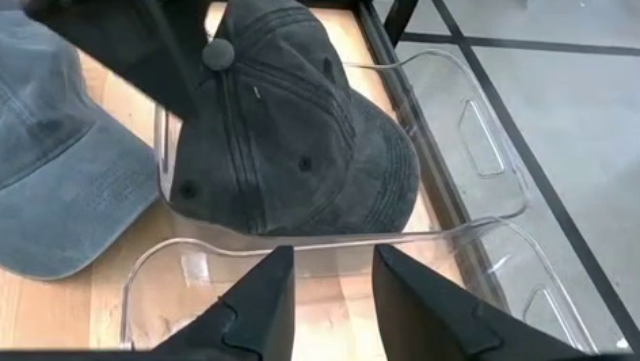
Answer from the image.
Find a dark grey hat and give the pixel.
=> (293, 132)
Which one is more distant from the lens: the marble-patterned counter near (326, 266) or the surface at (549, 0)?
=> No marble-patterned counter in this image.
